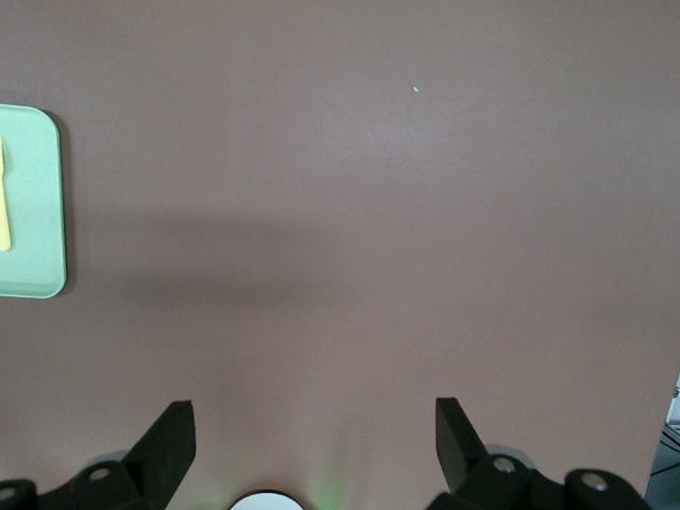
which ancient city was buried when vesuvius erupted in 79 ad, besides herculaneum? pompeii
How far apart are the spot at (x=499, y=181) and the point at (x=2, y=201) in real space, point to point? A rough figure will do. 71 cm
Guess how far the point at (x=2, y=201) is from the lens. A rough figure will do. 57 cm
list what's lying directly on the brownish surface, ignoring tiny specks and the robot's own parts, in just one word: tray
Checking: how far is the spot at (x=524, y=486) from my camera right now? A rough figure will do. 10 cm
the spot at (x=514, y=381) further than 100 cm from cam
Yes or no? No
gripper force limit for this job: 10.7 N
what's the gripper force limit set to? the gripper force limit is 10.7 N.
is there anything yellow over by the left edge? yes, there's a pale yellow thing at the left edge.
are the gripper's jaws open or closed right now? open
